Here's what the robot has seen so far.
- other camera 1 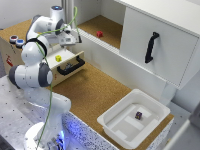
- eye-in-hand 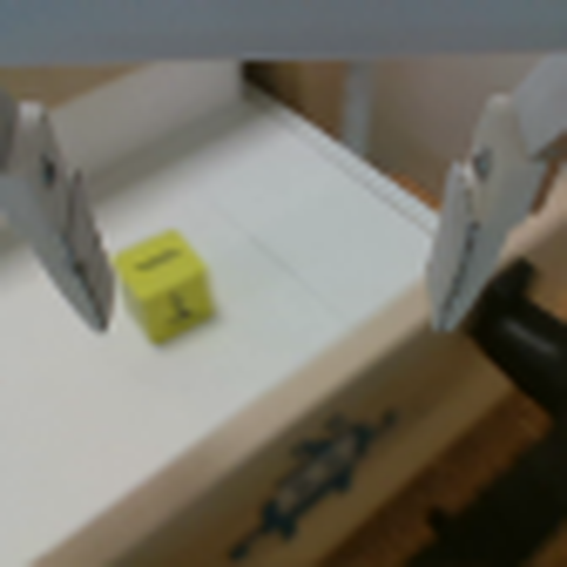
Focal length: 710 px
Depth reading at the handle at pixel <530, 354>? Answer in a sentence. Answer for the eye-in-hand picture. It's roughly 0.278 metres from the lens.
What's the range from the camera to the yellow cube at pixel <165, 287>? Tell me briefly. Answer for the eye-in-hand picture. 0.313 metres, roughly.
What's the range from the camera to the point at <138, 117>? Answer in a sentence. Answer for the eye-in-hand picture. It's roughly 0.405 metres from the lens.
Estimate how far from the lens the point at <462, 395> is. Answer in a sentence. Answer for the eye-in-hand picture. That's 0.364 metres.
